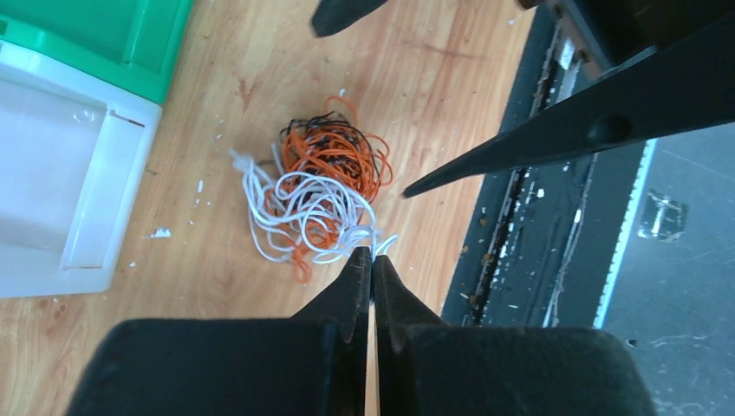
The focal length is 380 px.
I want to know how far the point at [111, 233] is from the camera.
About 22.3 centimeters.

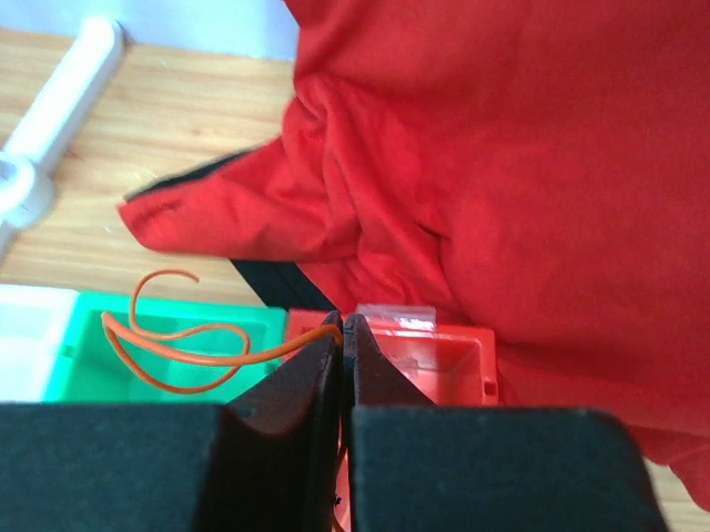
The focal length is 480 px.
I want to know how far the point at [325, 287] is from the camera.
About 34.9 centimeters.

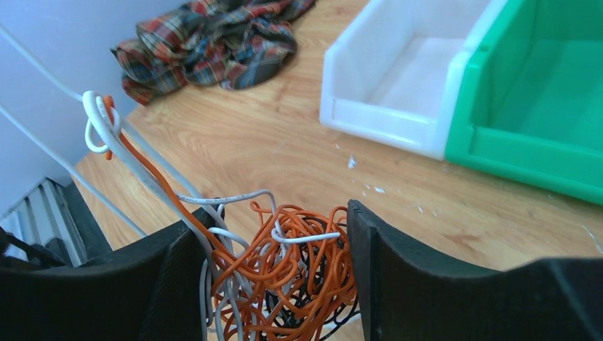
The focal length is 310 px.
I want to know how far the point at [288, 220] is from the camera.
About 14.0 centimeters.

